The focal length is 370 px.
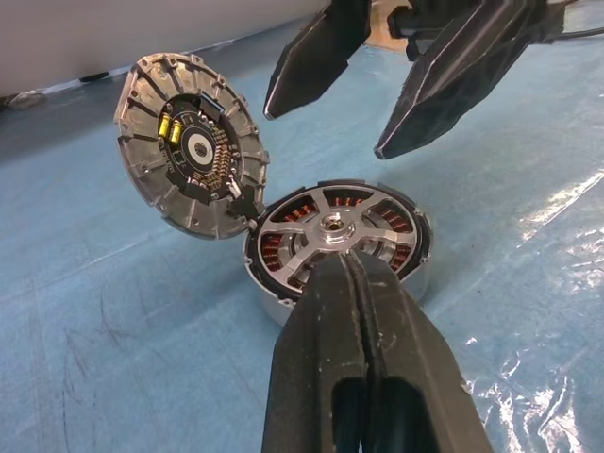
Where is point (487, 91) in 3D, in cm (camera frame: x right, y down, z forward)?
(6.3, -4.8, 12.8)

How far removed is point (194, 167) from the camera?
0.592 feet

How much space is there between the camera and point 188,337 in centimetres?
19.0

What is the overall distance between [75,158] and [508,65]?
39.0 centimetres

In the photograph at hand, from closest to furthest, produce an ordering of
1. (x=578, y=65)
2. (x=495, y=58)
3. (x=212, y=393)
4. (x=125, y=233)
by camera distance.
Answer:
(x=495, y=58), (x=212, y=393), (x=125, y=233), (x=578, y=65)

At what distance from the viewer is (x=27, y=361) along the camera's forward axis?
0.629 feet

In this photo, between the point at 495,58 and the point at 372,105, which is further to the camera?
the point at 372,105

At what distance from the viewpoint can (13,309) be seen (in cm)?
22.2

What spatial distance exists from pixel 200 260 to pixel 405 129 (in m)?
0.161

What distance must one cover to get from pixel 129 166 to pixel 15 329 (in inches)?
5.53

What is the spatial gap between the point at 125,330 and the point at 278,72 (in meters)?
0.156

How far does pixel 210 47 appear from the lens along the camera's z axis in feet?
2.020

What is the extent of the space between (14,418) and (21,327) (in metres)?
0.060

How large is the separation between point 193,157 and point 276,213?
0.054 metres

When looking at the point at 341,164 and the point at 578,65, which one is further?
the point at 578,65

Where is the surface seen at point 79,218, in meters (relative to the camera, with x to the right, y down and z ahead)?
(-0.178, -0.009, 0.289)

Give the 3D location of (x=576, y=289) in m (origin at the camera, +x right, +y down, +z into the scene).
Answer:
(0.129, 0.028, 0.175)

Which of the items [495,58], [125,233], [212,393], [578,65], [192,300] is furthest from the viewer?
[578,65]

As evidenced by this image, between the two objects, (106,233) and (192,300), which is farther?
(106,233)

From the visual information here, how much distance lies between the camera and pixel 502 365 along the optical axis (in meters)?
0.153

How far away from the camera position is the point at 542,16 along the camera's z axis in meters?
0.120

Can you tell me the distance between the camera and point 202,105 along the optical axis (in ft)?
0.624

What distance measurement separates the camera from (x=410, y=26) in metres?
0.168
